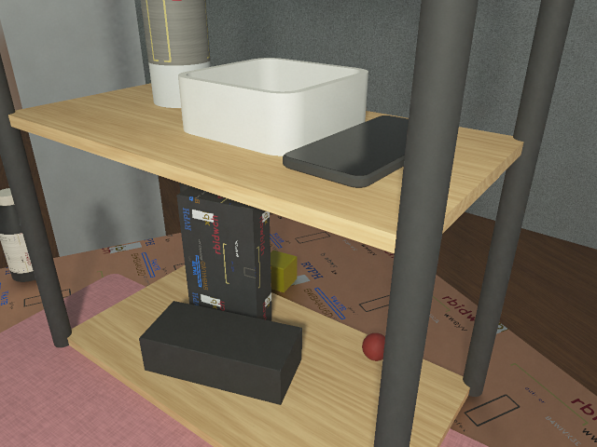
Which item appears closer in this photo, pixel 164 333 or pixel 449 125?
pixel 449 125

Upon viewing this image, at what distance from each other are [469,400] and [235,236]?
0.299 metres

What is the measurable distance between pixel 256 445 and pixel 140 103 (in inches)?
13.68

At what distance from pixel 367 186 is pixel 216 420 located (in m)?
0.294

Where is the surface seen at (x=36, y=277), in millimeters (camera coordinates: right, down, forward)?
(-283, 58, 536)

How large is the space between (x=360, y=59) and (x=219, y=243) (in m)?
2.495

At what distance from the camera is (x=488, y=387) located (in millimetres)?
531

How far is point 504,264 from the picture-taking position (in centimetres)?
44.2

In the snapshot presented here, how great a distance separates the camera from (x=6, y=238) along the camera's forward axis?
675mm

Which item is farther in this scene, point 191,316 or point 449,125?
point 191,316

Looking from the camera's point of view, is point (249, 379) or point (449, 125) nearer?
point (449, 125)

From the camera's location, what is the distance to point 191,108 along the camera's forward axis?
0.395 meters

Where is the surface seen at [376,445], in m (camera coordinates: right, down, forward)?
(0.049, 0.139, 0.309)

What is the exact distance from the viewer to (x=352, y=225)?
0.268 m

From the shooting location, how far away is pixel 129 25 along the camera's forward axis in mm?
1556

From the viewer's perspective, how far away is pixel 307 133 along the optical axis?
1.192ft

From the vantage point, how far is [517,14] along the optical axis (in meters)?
2.232

